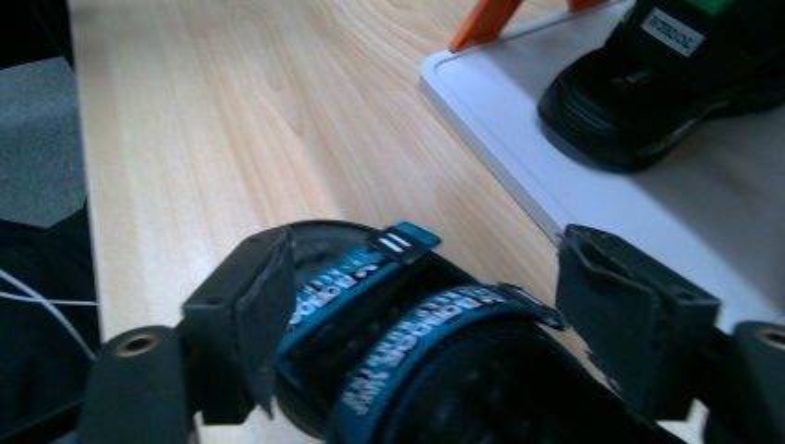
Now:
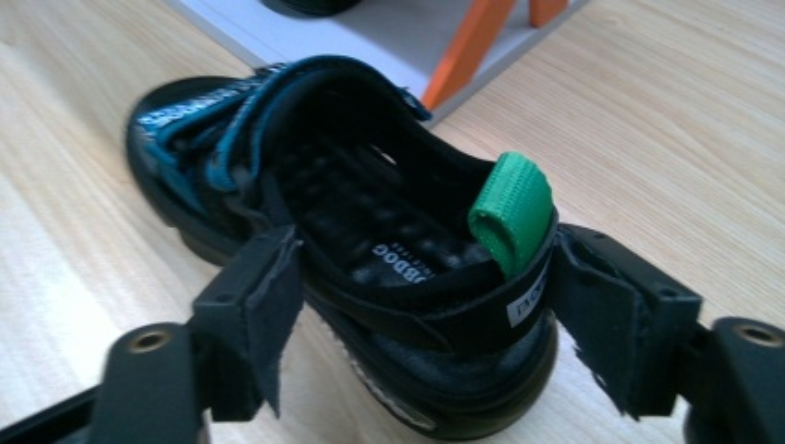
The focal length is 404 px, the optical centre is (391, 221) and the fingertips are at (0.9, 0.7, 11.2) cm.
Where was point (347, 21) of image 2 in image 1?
[647, 183]
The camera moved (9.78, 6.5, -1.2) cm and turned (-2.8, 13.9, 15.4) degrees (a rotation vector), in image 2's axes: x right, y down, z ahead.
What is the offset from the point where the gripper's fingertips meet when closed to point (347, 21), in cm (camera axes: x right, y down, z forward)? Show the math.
Same point in image 1: (647, 183)
Lens distortion: small
Without the rotation = (647, 183) rotated by (2.8, -13.9, -15.4) degrees = (509, 120)
Parallax in x = 509 - 347 = 162 px
Pixels from centre = 509 - 391 = 118 px
Depth = (focal length · move right - pixels from centre · move ahead) / parallax = (404 · 9.78 - 118 · (-1.2)) / 162 = (3951.12 - (-141.6)) / 162 = 4092.72 / 162 = 25.3 cm
Right of the camera = (x - centre x) · depth / focal length = (347 - 391) · 25.3 / 404 = -2.8 cm
Down from the camera = (y - centre y) · depth / focal length = (21 - 221) · 25.3 / 404 = -12.5 cm
Offset = (right, down, depth) - fingertips = (-2.8, -12.5, 25.3) - (0.9, 0.7, 11.2) = (-3.7, -13.2, 14.1) cm
If I closed now, would that point be between the fingertips? no
